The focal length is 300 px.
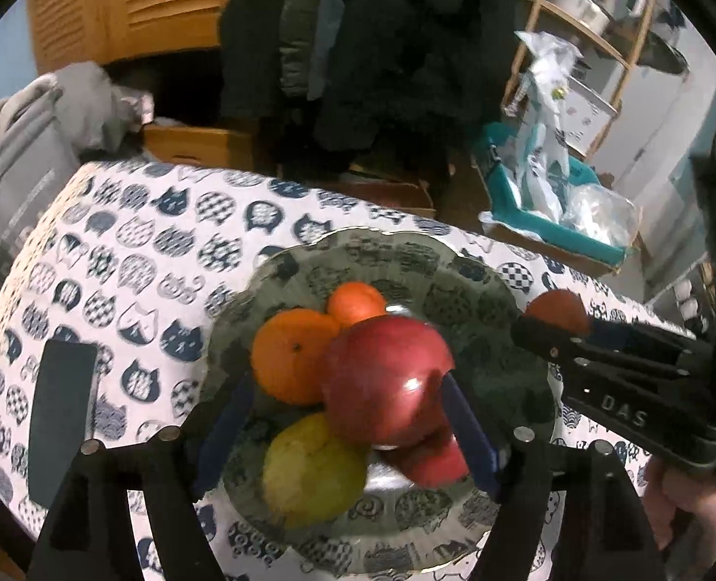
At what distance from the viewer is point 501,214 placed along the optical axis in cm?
41.9

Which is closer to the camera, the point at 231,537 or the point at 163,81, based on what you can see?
the point at 231,537

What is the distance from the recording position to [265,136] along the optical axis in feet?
1.98

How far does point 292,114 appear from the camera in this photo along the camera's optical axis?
0.45 metres

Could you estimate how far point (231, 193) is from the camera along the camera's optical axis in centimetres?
26.8

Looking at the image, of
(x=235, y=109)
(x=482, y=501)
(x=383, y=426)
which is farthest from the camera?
(x=235, y=109)

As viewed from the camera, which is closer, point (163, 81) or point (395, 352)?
point (395, 352)

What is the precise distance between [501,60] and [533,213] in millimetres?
271

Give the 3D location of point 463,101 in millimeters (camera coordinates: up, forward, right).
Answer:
(315, 413, 179)

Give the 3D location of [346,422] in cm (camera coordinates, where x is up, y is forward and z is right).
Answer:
(-6.2, 13.2, -0.5)

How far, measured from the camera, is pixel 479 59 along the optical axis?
1.128 feet

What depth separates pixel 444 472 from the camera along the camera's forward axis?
145 mm

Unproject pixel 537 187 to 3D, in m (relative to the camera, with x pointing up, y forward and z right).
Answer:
(0.178, 0.438, 0.313)

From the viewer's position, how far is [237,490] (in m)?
0.14

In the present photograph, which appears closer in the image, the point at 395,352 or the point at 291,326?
the point at 395,352

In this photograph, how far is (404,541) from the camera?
0.16 metres

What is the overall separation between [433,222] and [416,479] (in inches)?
9.16

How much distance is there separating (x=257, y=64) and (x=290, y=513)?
532 mm

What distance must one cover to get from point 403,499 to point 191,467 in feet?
0.59

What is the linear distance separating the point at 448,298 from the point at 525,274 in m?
0.10

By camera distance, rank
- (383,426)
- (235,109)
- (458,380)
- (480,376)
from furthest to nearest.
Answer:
(235,109), (480,376), (383,426), (458,380)

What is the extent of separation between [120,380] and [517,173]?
0.62 m

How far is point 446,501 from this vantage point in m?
0.18
